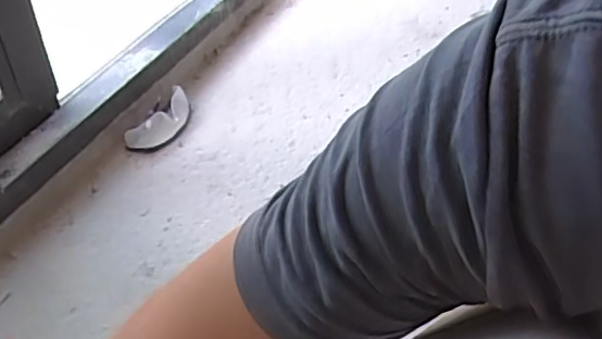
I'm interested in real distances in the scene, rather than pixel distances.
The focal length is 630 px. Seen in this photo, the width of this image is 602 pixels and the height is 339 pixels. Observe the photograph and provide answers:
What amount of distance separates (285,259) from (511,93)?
12.8cm

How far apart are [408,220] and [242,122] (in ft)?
2.761

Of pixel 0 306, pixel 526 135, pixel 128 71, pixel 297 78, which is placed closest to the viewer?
pixel 526 135

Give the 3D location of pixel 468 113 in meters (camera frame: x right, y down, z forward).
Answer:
(0.057, -0.019, 0.215)

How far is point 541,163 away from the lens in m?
0.204

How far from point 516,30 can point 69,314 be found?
2.317 feet

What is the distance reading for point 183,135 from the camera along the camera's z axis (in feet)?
3.383

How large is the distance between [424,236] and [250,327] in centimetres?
10.9

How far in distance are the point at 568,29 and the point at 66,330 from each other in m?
0.713

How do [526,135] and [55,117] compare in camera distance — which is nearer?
[526,135]

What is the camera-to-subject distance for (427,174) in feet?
0.748

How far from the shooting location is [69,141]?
3.004ft

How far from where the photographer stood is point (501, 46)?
21.6 centimetres

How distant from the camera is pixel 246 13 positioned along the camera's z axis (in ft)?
4.201

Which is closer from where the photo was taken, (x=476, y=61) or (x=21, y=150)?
(x=476, y=61)

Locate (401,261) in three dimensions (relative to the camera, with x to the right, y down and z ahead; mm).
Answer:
(39, 36, 244)

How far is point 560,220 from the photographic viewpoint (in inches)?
8.06

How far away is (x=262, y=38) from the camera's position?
1286 mm

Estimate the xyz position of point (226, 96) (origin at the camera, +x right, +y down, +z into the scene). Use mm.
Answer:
(-131, -129, 1108)

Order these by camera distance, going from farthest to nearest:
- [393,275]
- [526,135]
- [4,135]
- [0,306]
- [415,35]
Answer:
[415,35]
[4,135]
[0,306]
[393,275]
[526,135]

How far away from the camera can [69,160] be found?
914mm

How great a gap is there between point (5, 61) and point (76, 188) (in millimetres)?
199

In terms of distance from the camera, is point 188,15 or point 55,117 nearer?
point 55,117
